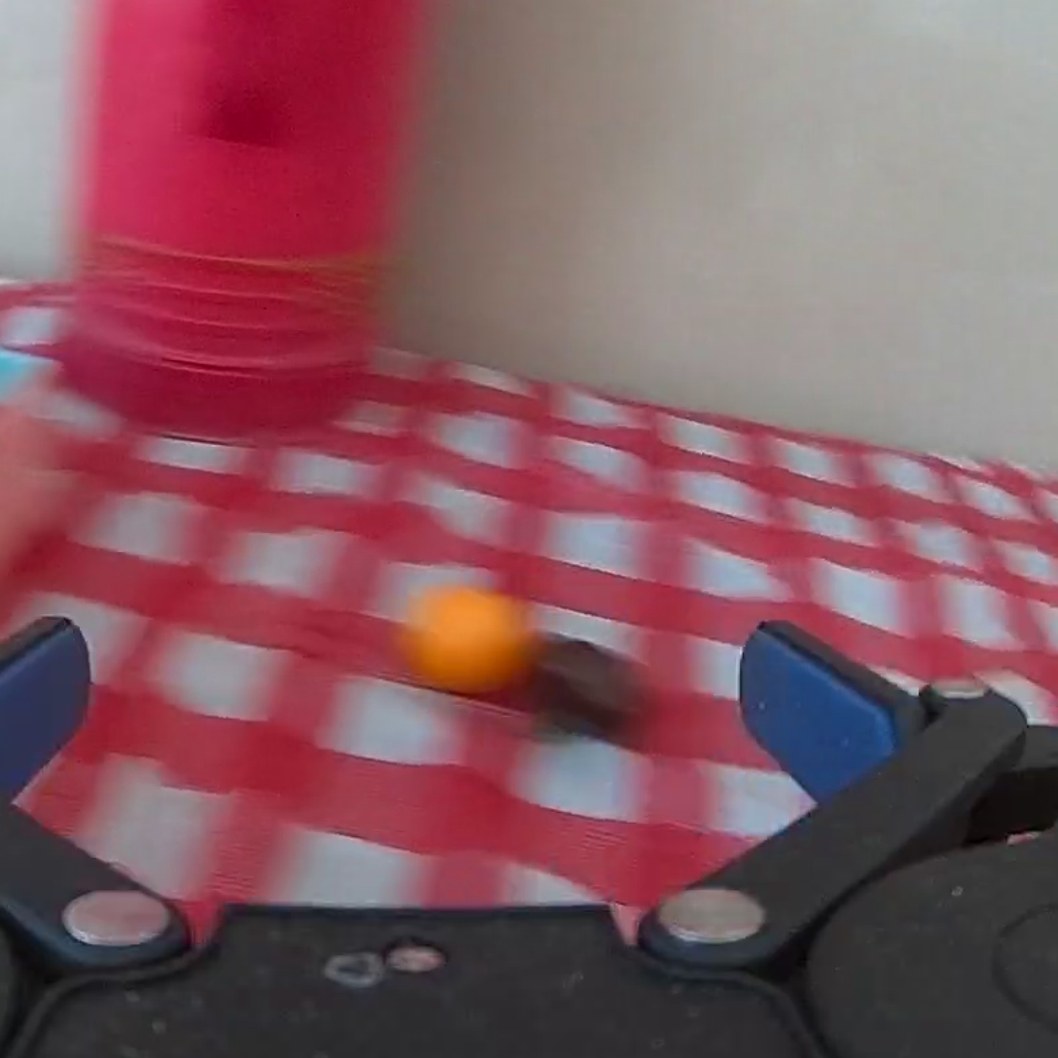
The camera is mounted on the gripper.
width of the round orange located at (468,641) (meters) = 0.039
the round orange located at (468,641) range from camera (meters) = 0.280
